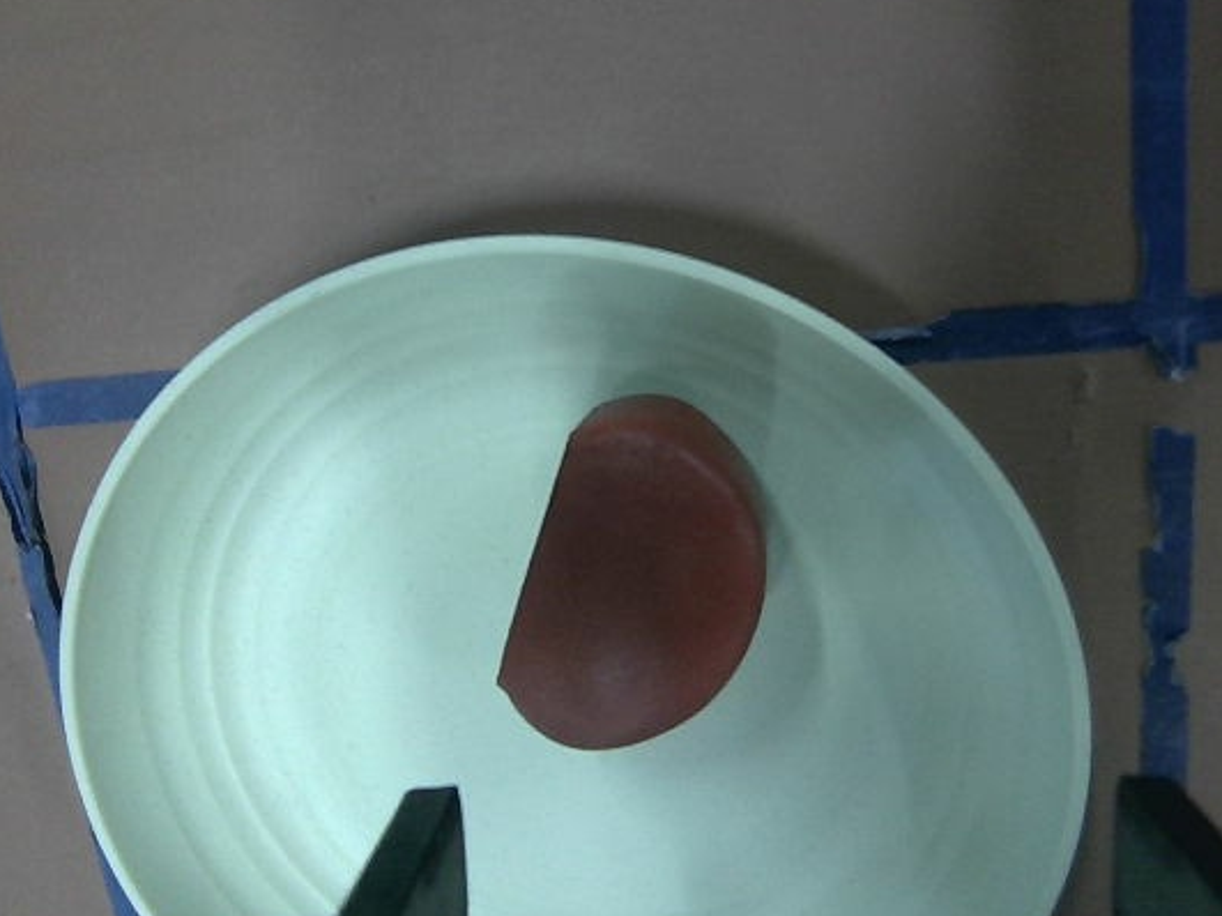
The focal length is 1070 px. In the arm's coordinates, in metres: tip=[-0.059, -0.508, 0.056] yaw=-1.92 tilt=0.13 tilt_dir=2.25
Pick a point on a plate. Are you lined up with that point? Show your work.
Plate: pixel (311, 528)
Where the gripper would land: (780, 639)
Offset right in the image ≈ -0.096 m
Offset up in the image ≈ 0.025 m
Image right, in the arm's axes = (cos(yaw), sin(yaw)) = (cos(-1.92), sin(-1.92)) = (-0.342, -0.940)
Image up, in the arm's axes = (-sin(yaw), cos(yaw)) = (0.940, -0.342)
Move = offset right × image right + offset up × image up = -0.096 × (-0.342, -0.940) + 0.025 × (0.940, -0.342) = (0.056, 0.082) m
Goal = tip + move = (-0.059, -0.508) + (0.056, 0.082) = (-0.003, -0.426) m
Distance to move = √(0.056² + 0.082²) = 0.099 m
Lined up (within 0.02 m)? 0.099 ≥ 0.02, so no
